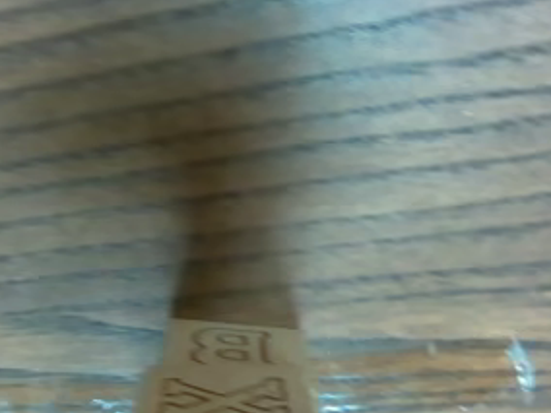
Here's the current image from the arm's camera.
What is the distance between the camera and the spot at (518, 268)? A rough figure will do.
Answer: About 15 cm
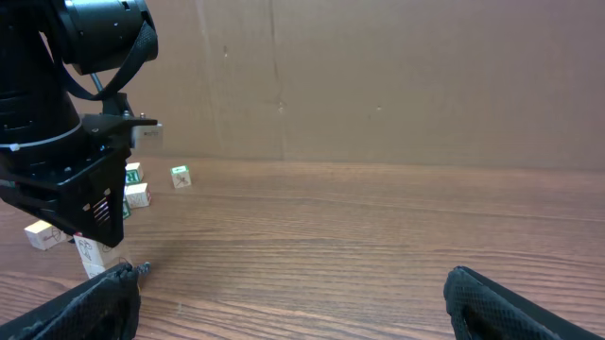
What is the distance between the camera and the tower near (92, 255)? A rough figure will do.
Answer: About 29 cm
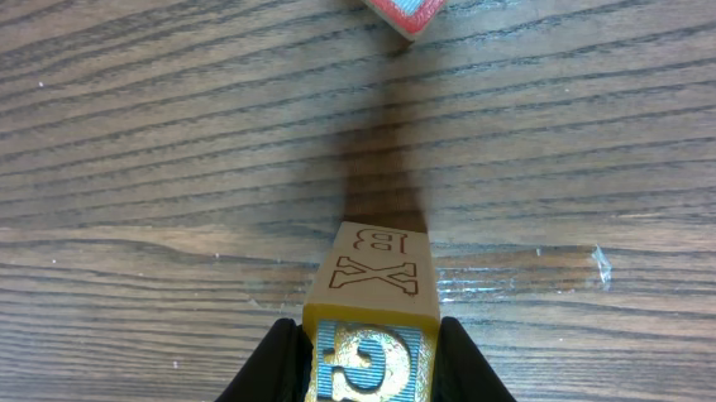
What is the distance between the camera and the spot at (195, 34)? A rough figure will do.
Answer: About 13 cm
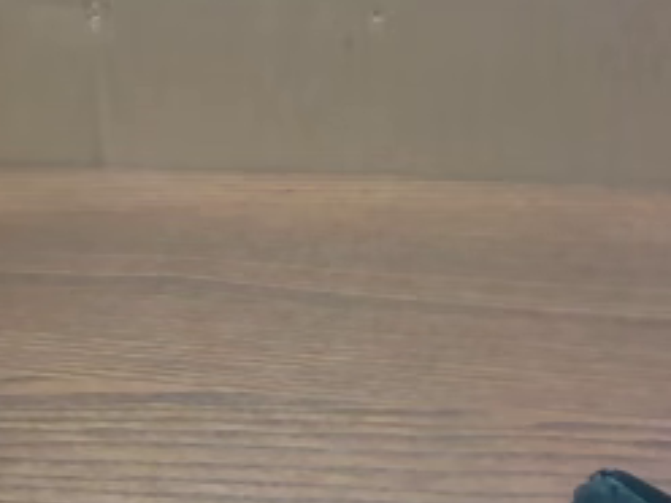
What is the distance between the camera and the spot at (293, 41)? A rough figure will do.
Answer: About 59 cm
